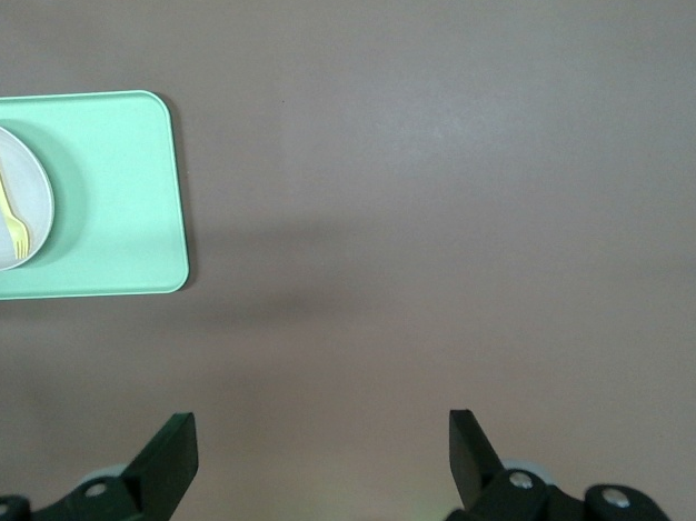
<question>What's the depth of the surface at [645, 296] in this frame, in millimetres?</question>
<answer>approx. 582 mm</answer>
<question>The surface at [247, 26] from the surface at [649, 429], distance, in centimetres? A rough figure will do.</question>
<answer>approx. 79 cm</answer>
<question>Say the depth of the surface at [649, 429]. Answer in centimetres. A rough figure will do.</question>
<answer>approx. 62 cm</answer>
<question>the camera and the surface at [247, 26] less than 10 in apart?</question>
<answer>no</answer>
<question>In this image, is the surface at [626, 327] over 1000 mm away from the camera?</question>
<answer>no</answer>
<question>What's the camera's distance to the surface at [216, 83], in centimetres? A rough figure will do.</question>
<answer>approx. 54 cm</answer>
